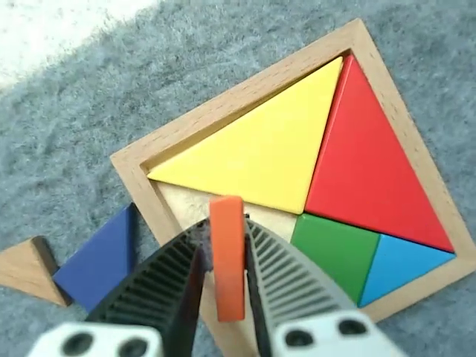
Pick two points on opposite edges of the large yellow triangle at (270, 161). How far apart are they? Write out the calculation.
True size ≈ 4.7 cm
Edge pixels: (243, 115), (300, 212)
Size in the image = √((300 - 243)² + (212 - 115)²) = 113 px
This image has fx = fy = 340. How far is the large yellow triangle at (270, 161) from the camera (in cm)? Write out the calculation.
Distance from the camera = focal length · true size / size in the image = 340 · 4.7 / 113 = 14.1 cm
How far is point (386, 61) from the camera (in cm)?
14.6
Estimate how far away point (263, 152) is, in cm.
14.0
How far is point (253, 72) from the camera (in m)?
0.15
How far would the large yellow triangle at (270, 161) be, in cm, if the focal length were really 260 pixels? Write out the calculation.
Distance from the camera = focal length · true size / size in the image = 260 · 4.7 / 113 = 10.8 cm
